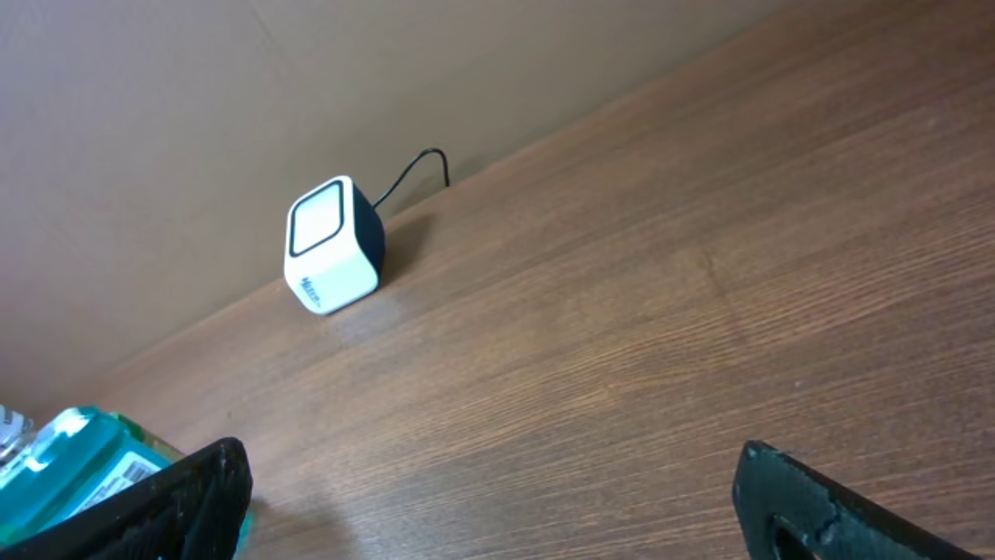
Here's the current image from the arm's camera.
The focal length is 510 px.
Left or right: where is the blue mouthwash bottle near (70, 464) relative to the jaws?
Left.
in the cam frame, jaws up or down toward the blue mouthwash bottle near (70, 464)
Down.
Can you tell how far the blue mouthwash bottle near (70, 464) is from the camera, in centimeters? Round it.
Around 28 cm.
